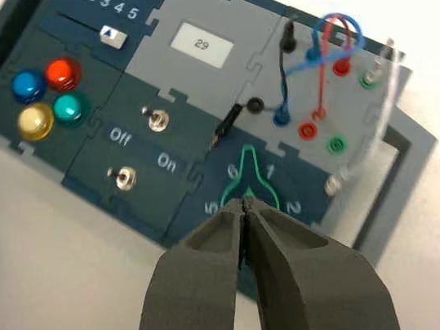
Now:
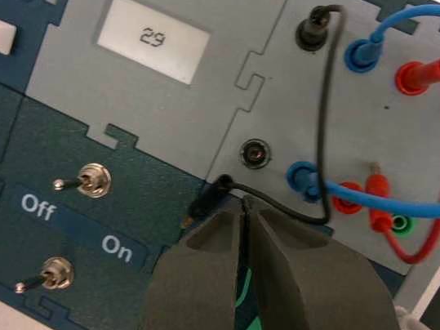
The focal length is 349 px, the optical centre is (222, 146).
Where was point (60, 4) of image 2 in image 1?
[152, 25]
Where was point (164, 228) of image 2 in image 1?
[198, 149]
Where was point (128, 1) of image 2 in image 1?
[190, 26]
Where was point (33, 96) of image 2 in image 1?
[129, 73]
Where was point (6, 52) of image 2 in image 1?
[119, 48]
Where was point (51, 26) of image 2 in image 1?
[146, 36]
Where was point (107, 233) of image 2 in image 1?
[162, 153]
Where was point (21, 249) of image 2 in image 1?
[104, 163]
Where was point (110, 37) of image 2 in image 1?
[178, 43]
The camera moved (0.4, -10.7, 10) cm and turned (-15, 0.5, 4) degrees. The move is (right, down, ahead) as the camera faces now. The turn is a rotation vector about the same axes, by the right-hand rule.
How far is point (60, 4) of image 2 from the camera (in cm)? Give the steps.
Same point in image 1: (152, 25)
Lens distortion: small
Corrected for the turn = (152, 25) rotated by (15, -0.5, -4) degrees = (126, -84)
Parallax in y = -84 - 4 = -88 px
Pixels from centre = -84 - 146 = -230 px
Depth = (focal length × move down - pixels from centre × move ahead) / parallax = (349 × (-10.7) - (-230) × 10) / (-88) = (-3734.3 - (-2300)) / (-88) = -1434.3 / (-88) = 16.3 cm
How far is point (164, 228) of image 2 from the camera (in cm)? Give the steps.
Same point in image 1: (198, 149)
Lens distortion: small
Corrected for the turn = (198, 149) rotated by (15, -0.5, -4) degrees = (191, 58)
Parallax in y = 58 - 228 = -170 px
Pixels from centre = 58 - 146 = -88 px
Depth = (focal length × move down - pixels from centre × move ahead) / parallax = (349 × (-10.7) - (-88) × 10) / (-170) = (-3734.3 - (-880)) / (-170) = -2854.3 / (-170) = 16.8 cm
